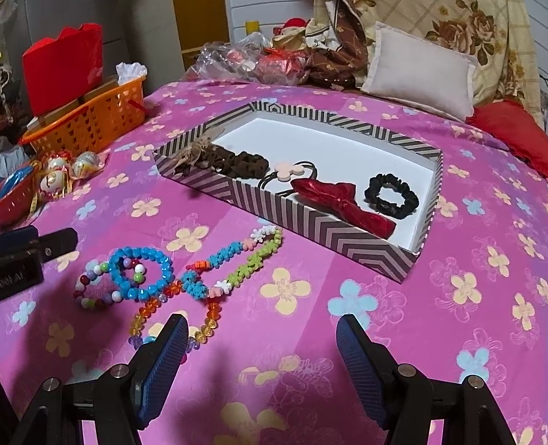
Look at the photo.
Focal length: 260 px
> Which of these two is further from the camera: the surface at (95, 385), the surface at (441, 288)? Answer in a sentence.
Of the surface at (95, 385) and the surface at (441, 288), the one farther from the camera is the surface at (441, 288).
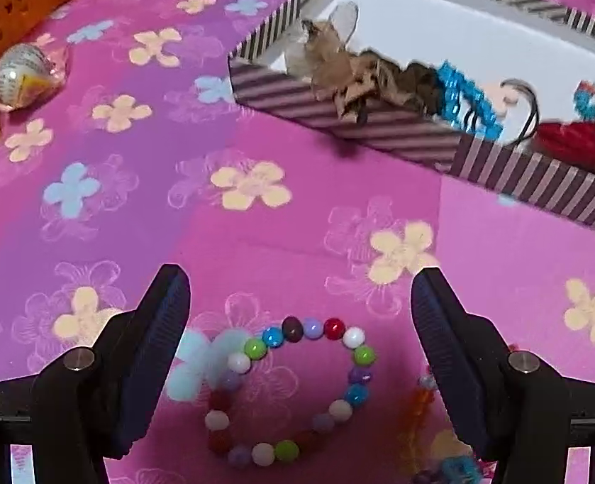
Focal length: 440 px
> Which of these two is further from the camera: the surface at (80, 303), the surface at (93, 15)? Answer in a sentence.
Of the surface at (80, 303) and the surface at (93, 15), the one farther from the camera is the surface at (93, 15).
